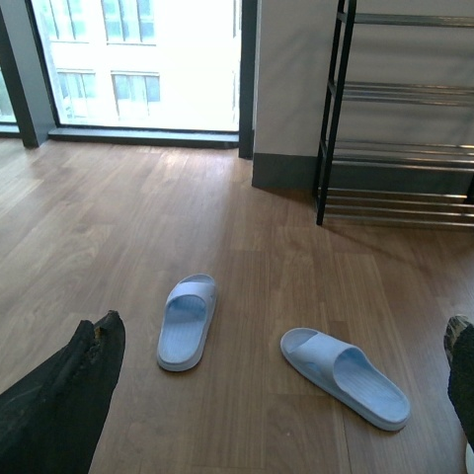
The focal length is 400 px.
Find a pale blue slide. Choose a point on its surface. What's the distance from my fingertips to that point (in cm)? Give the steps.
Where the fingertips would meet: at (280, 325), depth ≈ 10.2 cm
Pale blue slide: at (330, 362), depth ≈ 64.4 cm
Forward = object depth − fingertip depth = 64.4 − 10.2 = 54.2 cm
Right of the fingertips ≈ 13.0 cm
Down from the fingertips ≈ 17.6 cm
Total distance = √(forward² + right² + down²) = √(54.2² + 13.0² + 17.6²) = 58.4 cm
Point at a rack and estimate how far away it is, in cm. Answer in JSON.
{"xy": [459, 209], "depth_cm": 119.3}
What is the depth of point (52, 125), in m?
1.79
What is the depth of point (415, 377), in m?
0.68
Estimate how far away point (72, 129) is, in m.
1.80
